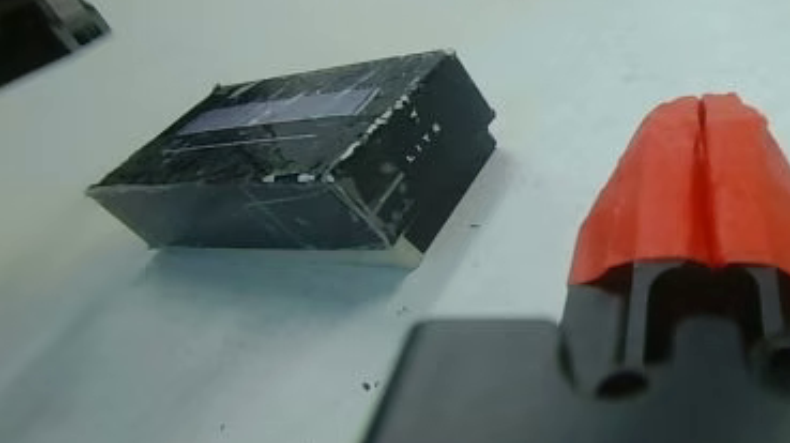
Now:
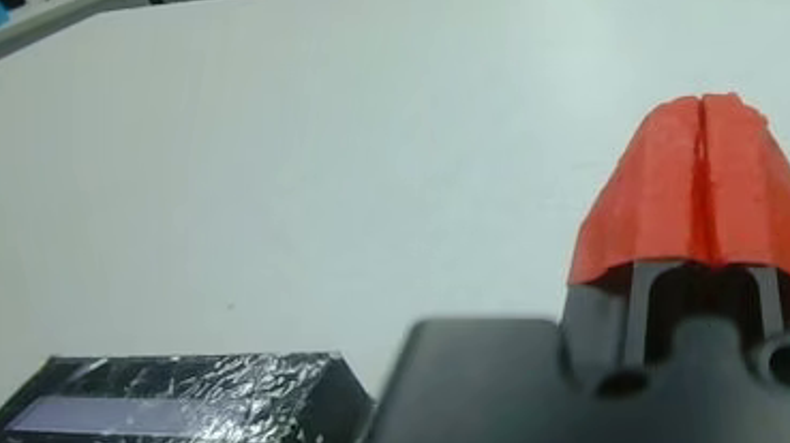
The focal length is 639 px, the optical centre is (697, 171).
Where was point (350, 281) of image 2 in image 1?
[479, 41]
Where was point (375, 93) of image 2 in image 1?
out of view
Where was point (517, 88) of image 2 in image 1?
out of view
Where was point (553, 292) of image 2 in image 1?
[678, 44]
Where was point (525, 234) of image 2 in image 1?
out of view
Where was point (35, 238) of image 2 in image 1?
[206, 19]
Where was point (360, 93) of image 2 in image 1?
out of view
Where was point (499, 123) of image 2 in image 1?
out of view
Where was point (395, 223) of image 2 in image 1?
out of view
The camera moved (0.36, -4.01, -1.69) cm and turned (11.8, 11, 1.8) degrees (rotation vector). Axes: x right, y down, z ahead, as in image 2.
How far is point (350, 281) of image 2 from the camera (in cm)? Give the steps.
Match in image 1: (479, 41)
Lens distortion: small
Without the rotation = (479, 41) rotated by (-11.8, -11, -1.8) degrees = (334, 179)
Disparity in y = 179 − 281 = -102 px
Pixels from centre = 179 − 171 = 8 px
Depth = (focal length × move down − pixels from centre × move ahead) / disparity = (639 × (-4.01) − 8 × (-1.69)) / (-102) = (-2562.39 − (-13.52)) / (-102) = -2548.87 / (-102) = 25.0 cm
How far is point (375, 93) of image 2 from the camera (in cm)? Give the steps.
Match in image 1: out of view, so can't triangulate
Estimated depth ≈ 39.0 cm
